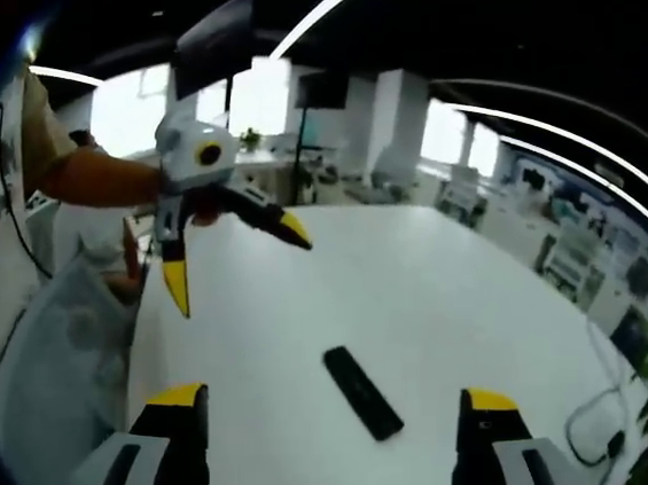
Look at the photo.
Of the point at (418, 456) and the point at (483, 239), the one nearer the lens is the point at (418, 456).
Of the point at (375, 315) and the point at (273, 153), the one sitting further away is the point at (273, 153).
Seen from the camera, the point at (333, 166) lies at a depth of 2.348 metres.
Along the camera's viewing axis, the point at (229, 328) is 0.349 metres out.
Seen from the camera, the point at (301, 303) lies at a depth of 0.426 metres.
